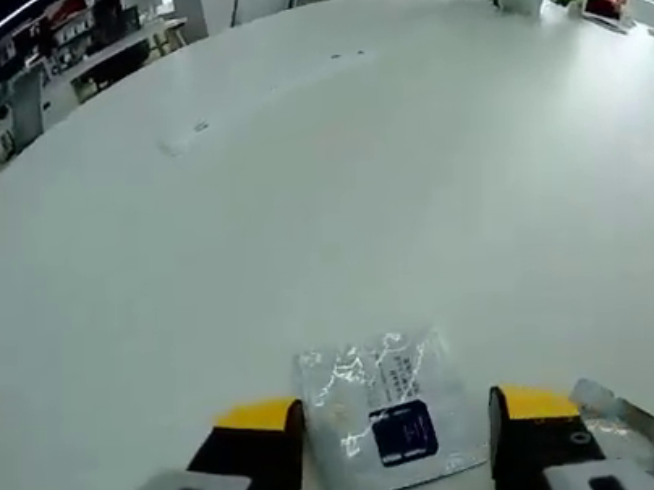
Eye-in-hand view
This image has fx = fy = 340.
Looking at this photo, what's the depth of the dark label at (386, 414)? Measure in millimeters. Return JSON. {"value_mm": 117}
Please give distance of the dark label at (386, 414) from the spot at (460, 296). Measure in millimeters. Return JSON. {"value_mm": 63}
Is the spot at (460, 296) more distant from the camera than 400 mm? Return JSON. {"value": false}
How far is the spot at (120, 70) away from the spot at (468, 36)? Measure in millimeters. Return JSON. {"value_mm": 2946}
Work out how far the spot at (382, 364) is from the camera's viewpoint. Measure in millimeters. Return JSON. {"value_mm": 132}
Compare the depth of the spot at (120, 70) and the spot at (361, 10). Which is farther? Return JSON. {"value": "spot at (120, 70)"}
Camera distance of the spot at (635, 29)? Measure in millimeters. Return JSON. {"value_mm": 625}
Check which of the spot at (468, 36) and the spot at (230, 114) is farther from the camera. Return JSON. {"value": "spot at (468, 36)"}
